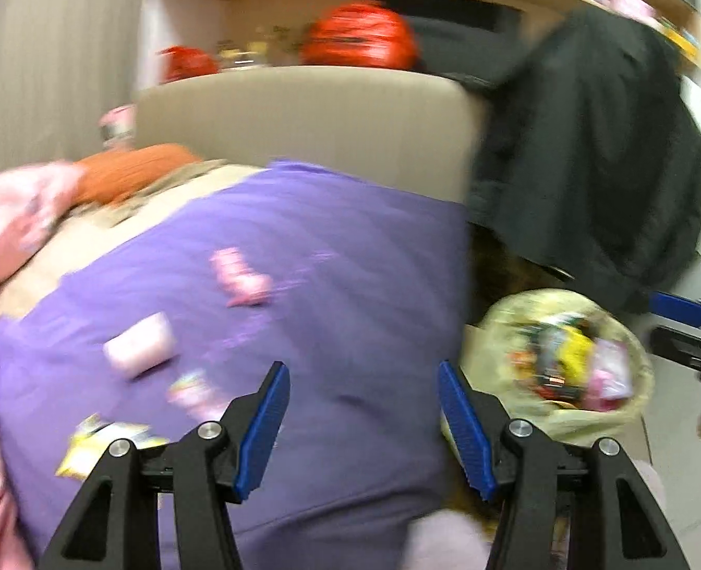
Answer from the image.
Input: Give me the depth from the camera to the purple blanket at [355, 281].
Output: 45.2cm
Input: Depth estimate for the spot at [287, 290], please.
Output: 42.3cm
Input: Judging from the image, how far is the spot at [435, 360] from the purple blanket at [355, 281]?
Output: 16.7cm
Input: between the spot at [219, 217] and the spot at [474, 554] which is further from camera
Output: the spot at [219, 217]
